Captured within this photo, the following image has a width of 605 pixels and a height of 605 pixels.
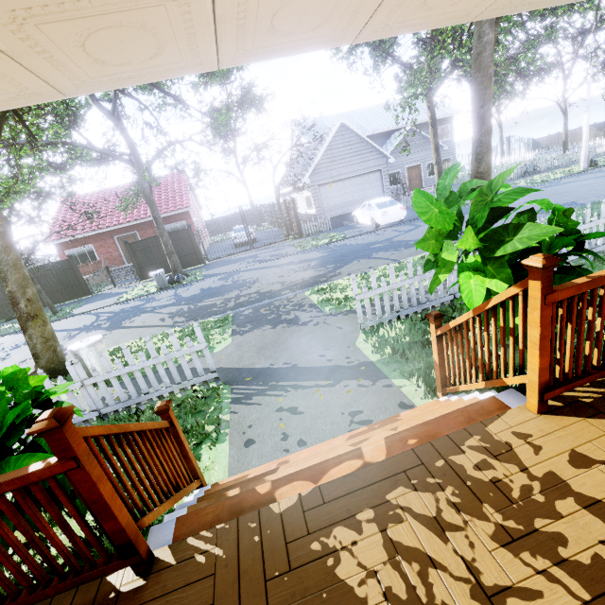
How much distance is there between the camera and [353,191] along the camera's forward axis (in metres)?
22.4

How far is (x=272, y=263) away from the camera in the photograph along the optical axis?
15305 millimetres

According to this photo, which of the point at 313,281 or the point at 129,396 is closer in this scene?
the point at 129,396

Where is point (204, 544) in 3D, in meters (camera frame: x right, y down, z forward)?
(-0.62, 1.52, 1.90)

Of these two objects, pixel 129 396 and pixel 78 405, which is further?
pixel 129 396

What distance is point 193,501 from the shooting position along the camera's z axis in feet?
8.59

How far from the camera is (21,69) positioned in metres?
1.57

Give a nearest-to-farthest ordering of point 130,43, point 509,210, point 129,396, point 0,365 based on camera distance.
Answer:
point 130,43 < point 509,210 < point 129,396 < point 0,365

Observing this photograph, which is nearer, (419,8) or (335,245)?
(419,8)

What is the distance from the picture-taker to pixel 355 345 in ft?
17.9

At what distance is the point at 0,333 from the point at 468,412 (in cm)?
2020

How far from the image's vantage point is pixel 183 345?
25.0 feet

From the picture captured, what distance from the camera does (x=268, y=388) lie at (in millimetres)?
4820

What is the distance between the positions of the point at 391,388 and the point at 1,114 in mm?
9933

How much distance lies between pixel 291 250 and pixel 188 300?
22.8 ft

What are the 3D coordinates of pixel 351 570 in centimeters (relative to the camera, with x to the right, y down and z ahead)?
(26, 141, 159)

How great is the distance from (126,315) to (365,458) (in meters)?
12.7

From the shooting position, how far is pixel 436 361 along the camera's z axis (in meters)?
3.38

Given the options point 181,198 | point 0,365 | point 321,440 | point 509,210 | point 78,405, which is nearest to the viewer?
point 509,210

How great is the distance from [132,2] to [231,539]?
9.37 feet

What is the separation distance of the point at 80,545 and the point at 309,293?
25.9 feet

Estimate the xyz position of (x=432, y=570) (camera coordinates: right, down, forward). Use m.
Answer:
(0.65, 1.34, 1.51)

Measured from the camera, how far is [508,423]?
2189mm
